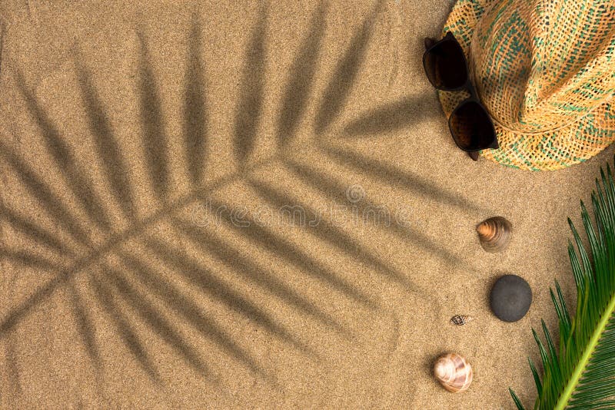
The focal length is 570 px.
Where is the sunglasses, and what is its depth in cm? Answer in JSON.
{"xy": [458, 79], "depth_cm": 62.9}
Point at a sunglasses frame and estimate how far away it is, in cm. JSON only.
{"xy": [464, 102], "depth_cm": 61.9}
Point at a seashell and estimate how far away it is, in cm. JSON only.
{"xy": [453, 372], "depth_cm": 65.4}
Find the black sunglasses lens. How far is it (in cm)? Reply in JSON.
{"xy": [446, 65], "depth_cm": 63.9}
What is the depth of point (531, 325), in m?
0.676
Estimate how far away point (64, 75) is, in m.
0.675
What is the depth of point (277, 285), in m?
0.673
